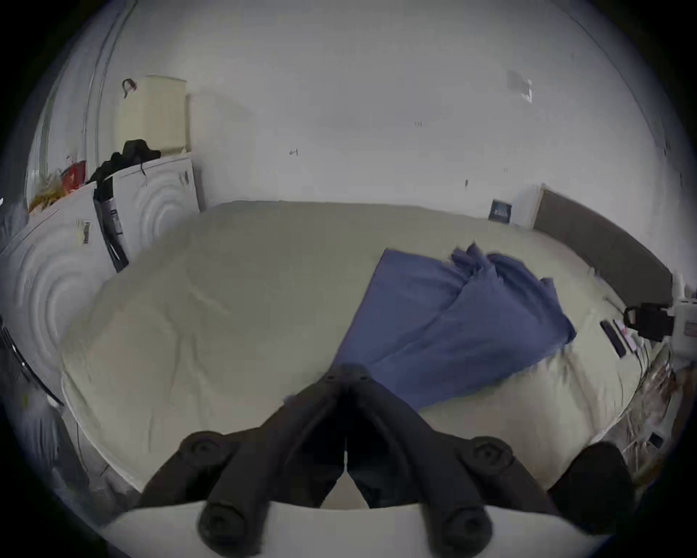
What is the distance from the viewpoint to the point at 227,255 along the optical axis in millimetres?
480

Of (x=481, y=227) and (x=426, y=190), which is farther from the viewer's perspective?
(x=426, y=190)

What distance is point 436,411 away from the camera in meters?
0.21

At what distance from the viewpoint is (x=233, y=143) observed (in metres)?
0.88

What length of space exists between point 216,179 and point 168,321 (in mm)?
1094

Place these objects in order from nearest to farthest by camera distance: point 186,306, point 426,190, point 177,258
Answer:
1. point 186,306
2. point 177,258
3. point 426,190

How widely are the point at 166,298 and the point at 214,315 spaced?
0.522ft

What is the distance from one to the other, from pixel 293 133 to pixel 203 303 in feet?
3.19

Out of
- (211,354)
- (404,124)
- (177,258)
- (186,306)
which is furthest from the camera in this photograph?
(404,124)

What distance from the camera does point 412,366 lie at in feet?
0.83

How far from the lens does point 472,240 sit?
2.161 feet

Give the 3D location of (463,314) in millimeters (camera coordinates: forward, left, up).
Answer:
(318, -197, -60)

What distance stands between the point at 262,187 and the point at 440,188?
1.01 metres

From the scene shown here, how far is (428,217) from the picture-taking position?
880mm

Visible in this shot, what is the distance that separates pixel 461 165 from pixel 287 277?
1113mm

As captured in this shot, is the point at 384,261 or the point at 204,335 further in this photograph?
the point at 384,261

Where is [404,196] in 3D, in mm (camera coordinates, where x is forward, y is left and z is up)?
(1053, -306, 460)

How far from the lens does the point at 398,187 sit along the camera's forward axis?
1025 mm

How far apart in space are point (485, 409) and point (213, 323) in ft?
1.42

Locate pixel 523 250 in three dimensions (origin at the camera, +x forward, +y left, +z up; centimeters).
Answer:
(63.4, -70.7, 12.1)

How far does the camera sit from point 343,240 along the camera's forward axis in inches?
22.60

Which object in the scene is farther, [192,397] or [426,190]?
[426,190]

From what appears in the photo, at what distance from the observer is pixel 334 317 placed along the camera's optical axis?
330mm
